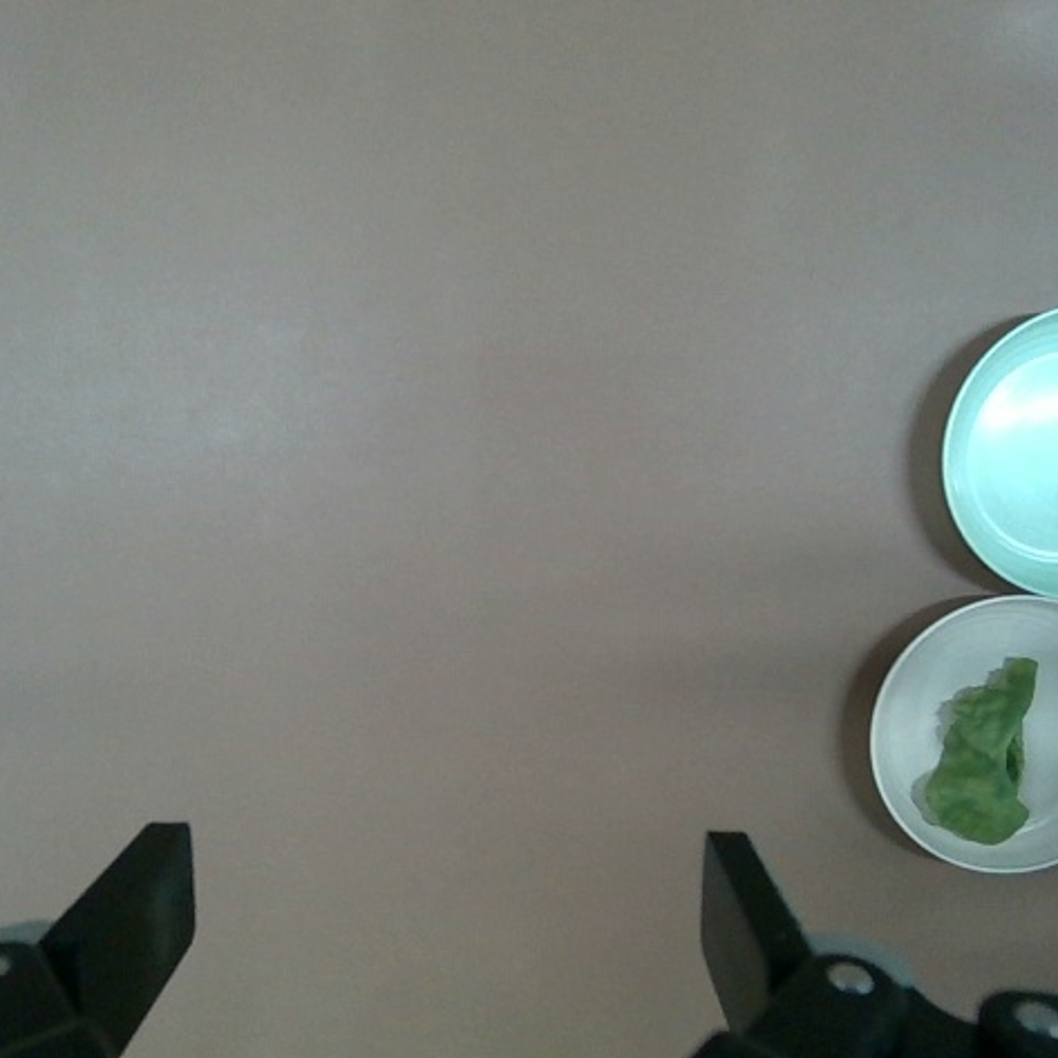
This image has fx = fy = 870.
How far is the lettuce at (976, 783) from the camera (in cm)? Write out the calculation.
Actual span ≈ 11.0 cm
Opposite edges: (973, 839), (982, 682)
Span in the image = sqrt((982 - 973)^2 + (839 - 682)^2) = 157 px
Depth = focal length * actual span / span in the image = 870 * 11.0 / 157 = 61.0 cm
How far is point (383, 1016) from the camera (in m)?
0.639
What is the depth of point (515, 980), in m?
0.636
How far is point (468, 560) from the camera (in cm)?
60.5
